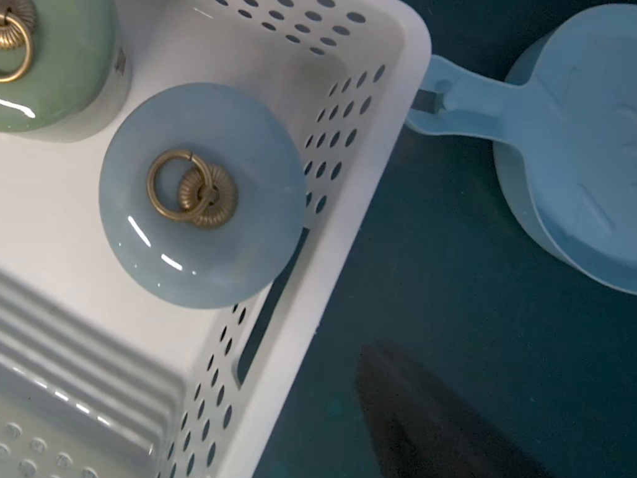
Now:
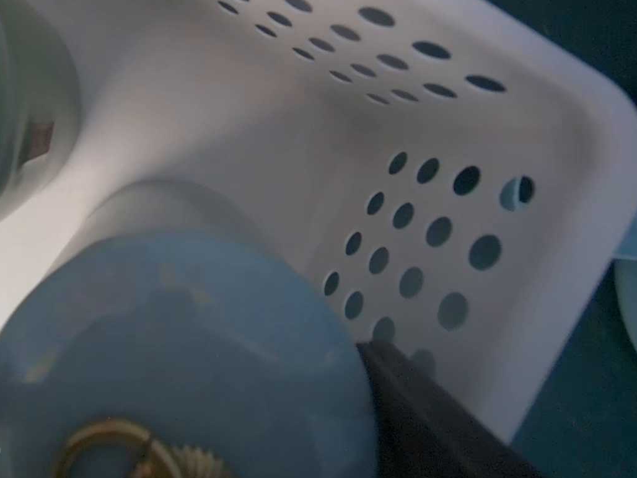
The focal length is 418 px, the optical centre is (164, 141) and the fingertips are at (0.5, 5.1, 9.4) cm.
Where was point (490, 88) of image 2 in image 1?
[359, 21]
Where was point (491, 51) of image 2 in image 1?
out of view
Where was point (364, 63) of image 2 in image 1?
[300, 22]
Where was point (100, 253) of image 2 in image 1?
[168, 92]
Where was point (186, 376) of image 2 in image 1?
[211, 131]
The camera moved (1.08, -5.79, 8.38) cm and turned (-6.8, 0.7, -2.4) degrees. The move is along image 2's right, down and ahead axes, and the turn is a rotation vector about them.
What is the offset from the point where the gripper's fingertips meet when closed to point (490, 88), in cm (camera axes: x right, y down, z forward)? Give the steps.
Match in image 1: (359, 21)
Lens distortion: small
With the camera's turn undone = (359, 21) rotated by (6.8, -0.7, 2.4) degrees = (367, -25)
Shift in x = 367 - 490 = -123 px
Pixels from centre = 367 - 164 = 203 px
Depth = (focal length · move right - pixels from centre · move ahead) / shift = (418 · 1.08 - 203 · 8.38) / (-123) = (451.44 - 1701.14) / (-123) = -1249.7 / (-123) = 10.2 cm
Right of the camera = (x - centre x) · depth / focal length = (490 - 164) · 10.2 / 418 = 8.0 cm
Down from the camera = (y - centre y) · depth / focal length = (88 - 141) · 10.2 / 418 = -1.3 cm
Offset = (right, down, depth) - fingertips = (8.0, -1.3, 10.2) - (0.5, 5.1, 9.4) = (7.5, -6.4, 0.8) cm
Is that point where the fingertips would close? no
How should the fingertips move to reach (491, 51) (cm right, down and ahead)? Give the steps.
Match in image 1: out of view, so can't triangulate
Depth by eye ≈ 8.2 cm
Right of the camera ≈ 6.4 cm
Down from the camera ≈ -1.6 cm
Offset = (right, down, depth) - fingertips = (6.4, -1.6, 8.2) - (0.5, 5.1, 9.4) = (5.9, -6.7, -1.2) cm
Is that point where the fingertips would close? no
